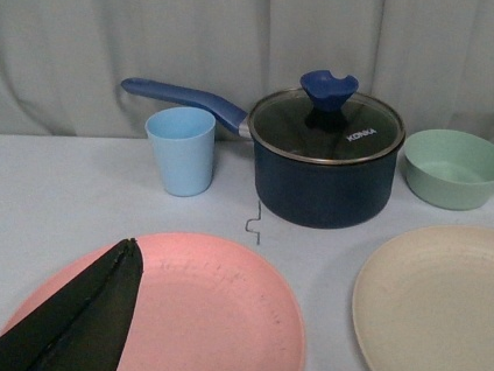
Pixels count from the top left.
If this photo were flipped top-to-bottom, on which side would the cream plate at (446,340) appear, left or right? right
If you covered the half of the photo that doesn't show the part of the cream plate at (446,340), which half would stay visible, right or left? right
